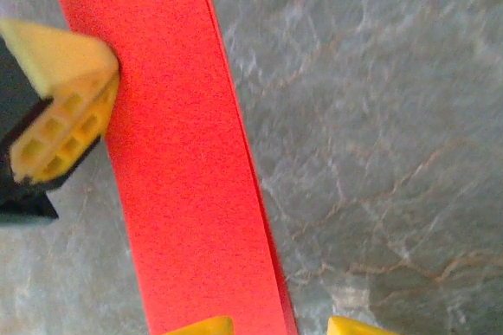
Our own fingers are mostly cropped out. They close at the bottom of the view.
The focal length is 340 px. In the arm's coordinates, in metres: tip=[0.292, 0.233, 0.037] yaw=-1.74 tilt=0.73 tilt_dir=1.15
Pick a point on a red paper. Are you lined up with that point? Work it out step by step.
Red paper: at (203, 247)
Where the gripper would land if lowered vertically: (323, 301)
Error right in the image ≈ -0.059 m
Error up in the image ≈ 0.003 m
Image right, in the arm's axes = (cos(yaw), sin(yaw)) = (cos(-1.74), sin(-1.74)) = (-0.168, -0.986)
Image up, in the arm's axes = (-sin(yaw), cos(yaw)) = (0.986, -0.168)
Move = error right × image right + error up × image up = -0.059 × (-0.168, -0.986) + 0.003 × (0.986, -0.168) = (0.013, 0.058) m
Target = tip + move = (0.292, 0.233) + (0.013, 0.058) = (0.305, 0.291) m
Distance to move = √(0.013² + 0.058²) = 0.059 m
Lined up (within 0.02 m)? 0.059 ≥ 0.02, so no
